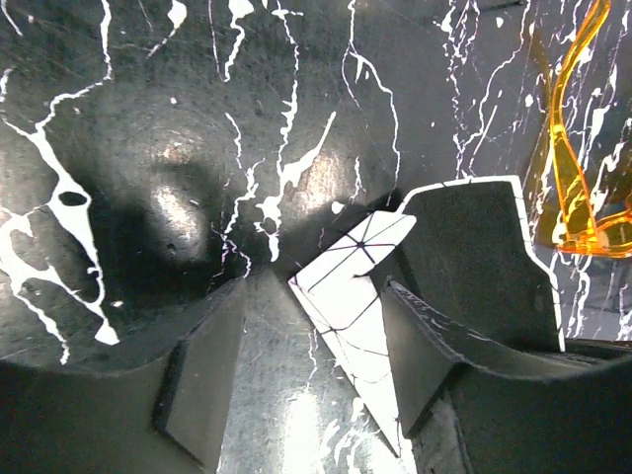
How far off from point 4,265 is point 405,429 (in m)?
0.13

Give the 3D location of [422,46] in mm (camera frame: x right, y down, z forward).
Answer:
(46, -86, 169)

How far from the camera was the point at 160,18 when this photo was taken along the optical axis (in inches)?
4.59

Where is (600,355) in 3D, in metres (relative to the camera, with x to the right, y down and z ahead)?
(0.142, 0.057, 0.191)

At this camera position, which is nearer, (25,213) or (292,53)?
(25,213)

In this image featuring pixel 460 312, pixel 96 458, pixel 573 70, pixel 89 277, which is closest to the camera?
pixel 96 458

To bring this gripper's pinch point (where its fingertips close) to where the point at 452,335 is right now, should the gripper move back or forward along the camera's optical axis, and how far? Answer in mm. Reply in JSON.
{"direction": "back", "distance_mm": 56}

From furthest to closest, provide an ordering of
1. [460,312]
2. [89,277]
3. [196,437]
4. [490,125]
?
1. [490,125]
2. [460,312]
3. [89,277]
4. [196,437]

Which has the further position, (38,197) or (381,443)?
(381,443)

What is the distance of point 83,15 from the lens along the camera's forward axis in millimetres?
107

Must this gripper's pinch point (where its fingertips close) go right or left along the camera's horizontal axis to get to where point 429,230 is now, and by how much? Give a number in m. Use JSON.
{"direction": "right", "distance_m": 0.053}

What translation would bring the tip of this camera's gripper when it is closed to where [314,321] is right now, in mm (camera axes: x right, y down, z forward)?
(1, 17, 25)

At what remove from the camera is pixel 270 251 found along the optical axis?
155mm

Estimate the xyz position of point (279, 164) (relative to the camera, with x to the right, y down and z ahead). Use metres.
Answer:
(-0.014, -0.029, 0.148)

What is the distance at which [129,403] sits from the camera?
0.06 metres

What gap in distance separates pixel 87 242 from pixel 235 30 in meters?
0.09

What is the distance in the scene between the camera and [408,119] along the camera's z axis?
17.5 centimetres

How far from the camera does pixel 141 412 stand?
67 millimetres

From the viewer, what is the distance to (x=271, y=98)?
14.0cm

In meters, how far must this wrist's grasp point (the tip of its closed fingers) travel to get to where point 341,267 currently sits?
0.02

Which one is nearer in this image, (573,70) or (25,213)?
(25,213)

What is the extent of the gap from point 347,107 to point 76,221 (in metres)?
0.11

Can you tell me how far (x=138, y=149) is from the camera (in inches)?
4.83

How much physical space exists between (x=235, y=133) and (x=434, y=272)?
0.345 ft

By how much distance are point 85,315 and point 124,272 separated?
1.9 cm

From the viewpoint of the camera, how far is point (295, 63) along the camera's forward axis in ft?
0.46

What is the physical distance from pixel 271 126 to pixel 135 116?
46 millimetres
